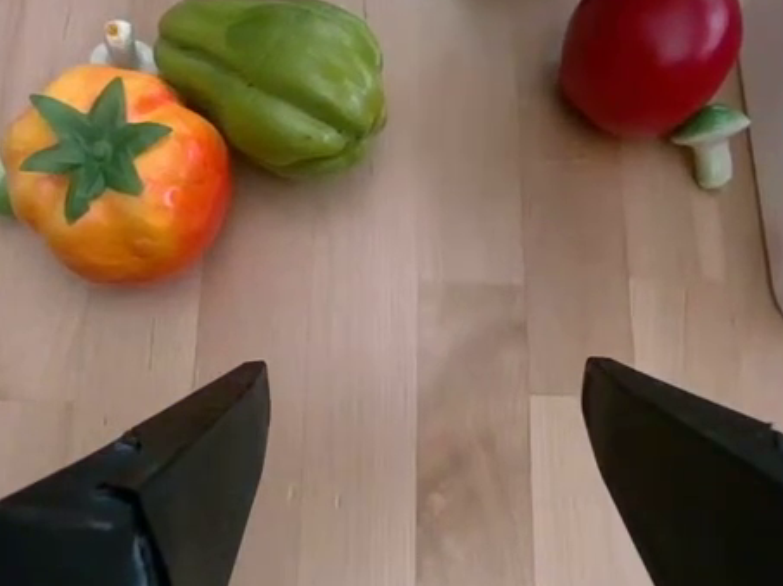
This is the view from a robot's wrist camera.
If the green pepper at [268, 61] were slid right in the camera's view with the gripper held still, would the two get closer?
yes
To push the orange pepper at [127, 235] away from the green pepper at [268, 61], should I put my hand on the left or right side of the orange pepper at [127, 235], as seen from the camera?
right
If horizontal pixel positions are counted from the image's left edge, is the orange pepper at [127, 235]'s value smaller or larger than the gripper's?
smaller
